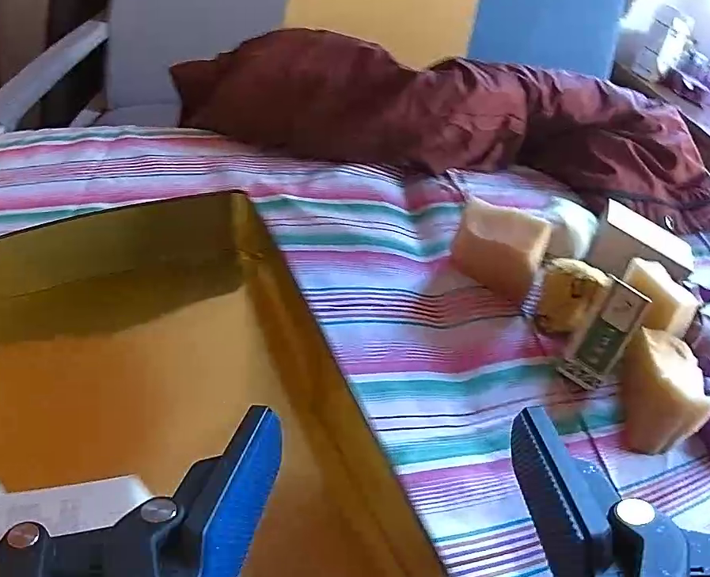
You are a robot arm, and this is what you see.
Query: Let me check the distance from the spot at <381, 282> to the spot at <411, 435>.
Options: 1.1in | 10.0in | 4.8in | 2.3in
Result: 4.8in
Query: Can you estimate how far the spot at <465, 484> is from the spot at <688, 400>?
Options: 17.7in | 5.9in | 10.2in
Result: 5.9in
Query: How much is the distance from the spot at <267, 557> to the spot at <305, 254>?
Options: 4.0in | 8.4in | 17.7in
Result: 8.4in
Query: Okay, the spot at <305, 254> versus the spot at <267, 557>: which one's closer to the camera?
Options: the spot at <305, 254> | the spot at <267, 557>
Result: the spot at <267, 557>
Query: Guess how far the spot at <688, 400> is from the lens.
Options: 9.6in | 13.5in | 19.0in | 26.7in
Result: 9.6in
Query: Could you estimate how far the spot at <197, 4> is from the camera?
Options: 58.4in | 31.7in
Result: 31.7in
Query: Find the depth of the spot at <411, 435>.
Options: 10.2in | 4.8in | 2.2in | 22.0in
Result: 10.2in
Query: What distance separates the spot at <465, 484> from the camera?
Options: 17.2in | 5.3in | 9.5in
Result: 9.5in
